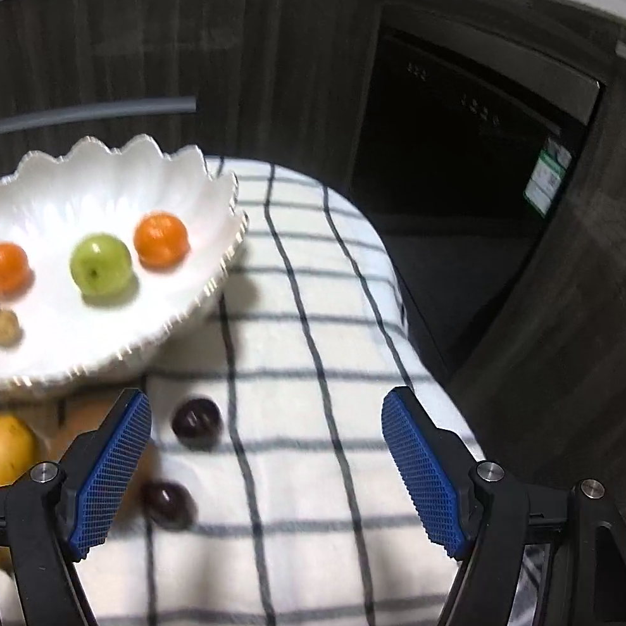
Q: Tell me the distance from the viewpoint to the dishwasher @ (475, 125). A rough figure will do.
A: 47 cm.
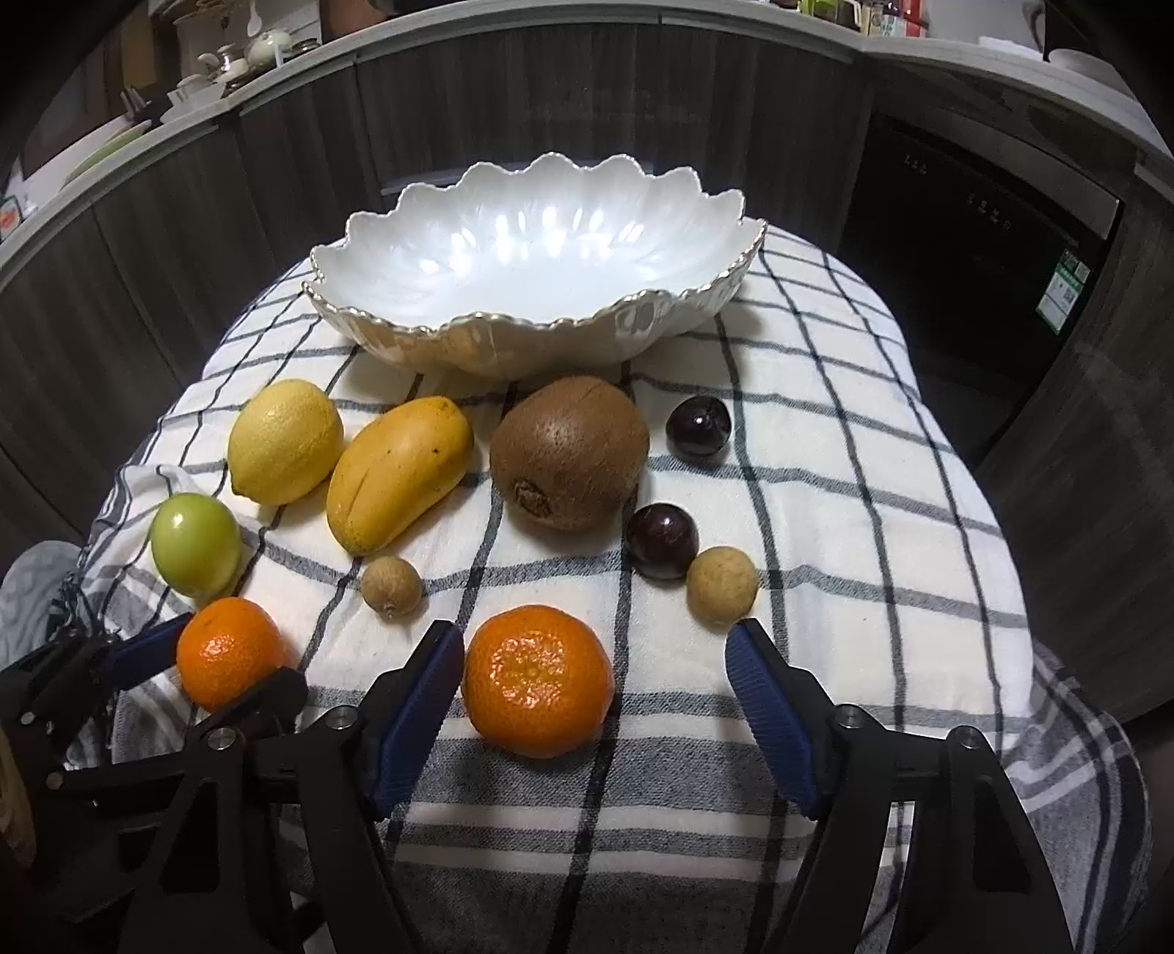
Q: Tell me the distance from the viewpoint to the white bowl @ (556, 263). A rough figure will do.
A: 31 cm.
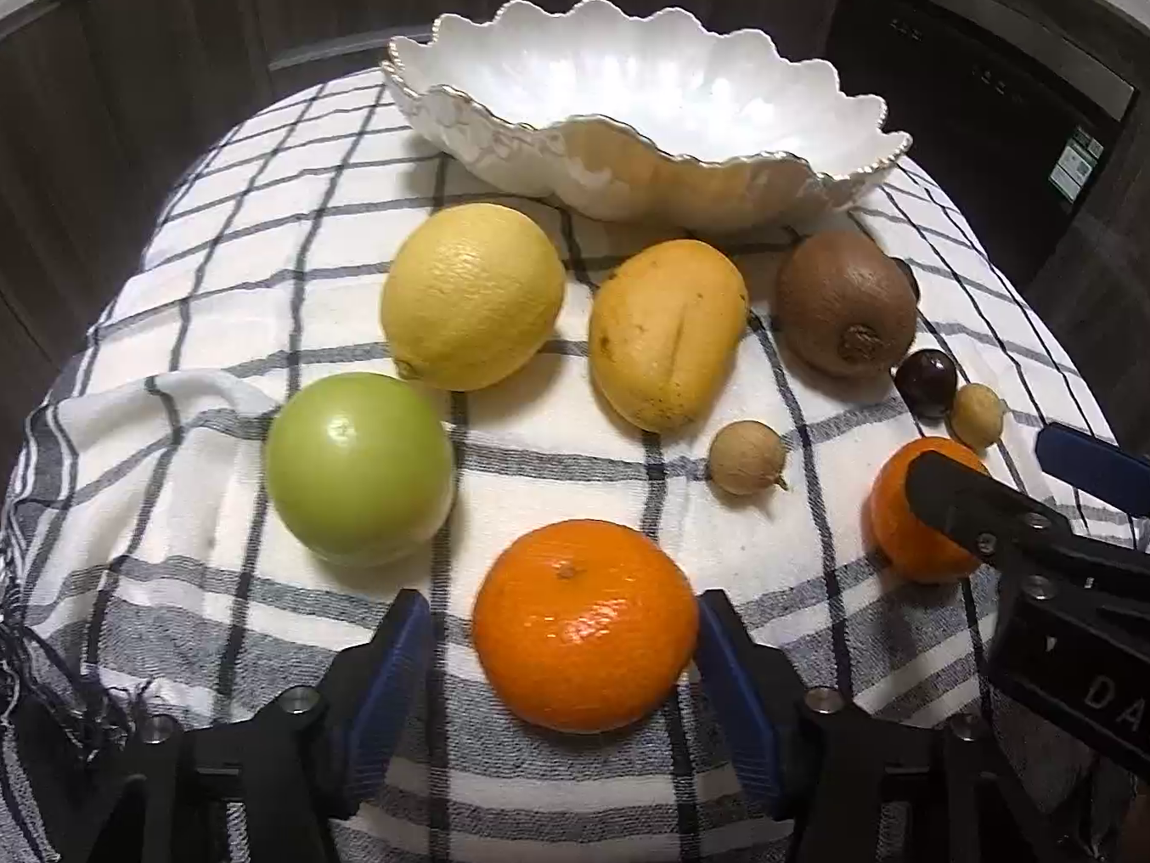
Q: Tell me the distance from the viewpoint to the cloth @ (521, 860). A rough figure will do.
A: 10 cm.
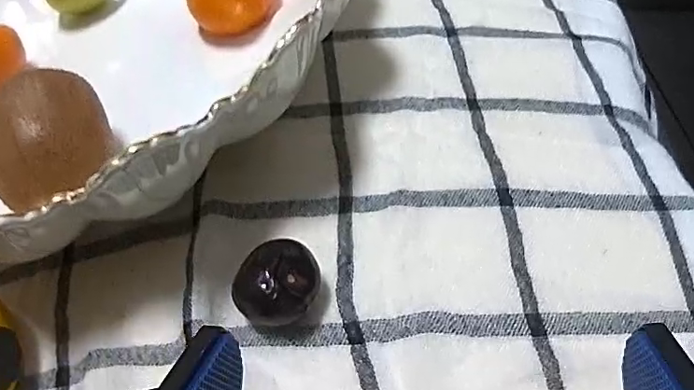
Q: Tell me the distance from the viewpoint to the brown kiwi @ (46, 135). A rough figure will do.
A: 18 cm.
